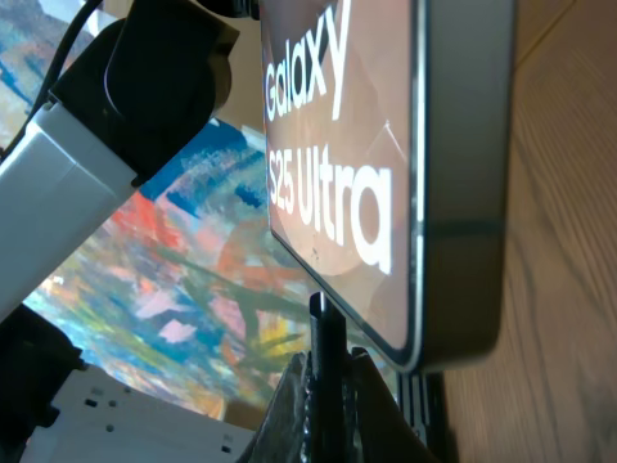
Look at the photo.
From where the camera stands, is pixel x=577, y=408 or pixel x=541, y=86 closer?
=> pixel x=577, y=408
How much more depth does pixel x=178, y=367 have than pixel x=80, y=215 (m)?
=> 1.267
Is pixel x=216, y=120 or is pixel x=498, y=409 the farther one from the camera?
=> pixel x=216, y=120
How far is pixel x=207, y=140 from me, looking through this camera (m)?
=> 0.817
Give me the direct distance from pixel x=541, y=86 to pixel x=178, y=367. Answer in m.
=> 1.388
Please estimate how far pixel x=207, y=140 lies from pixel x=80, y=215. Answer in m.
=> 0.631
